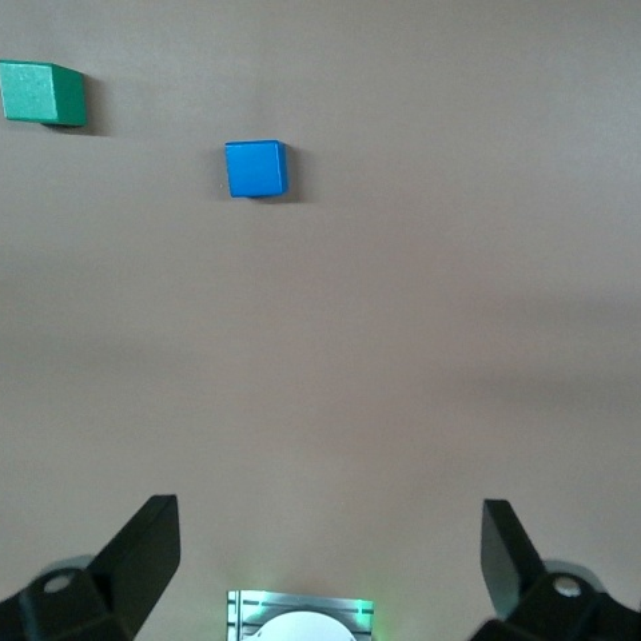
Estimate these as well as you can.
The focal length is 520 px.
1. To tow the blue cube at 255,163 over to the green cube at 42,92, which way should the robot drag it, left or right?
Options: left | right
left
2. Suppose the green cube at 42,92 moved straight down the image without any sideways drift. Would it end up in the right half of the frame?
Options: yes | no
no
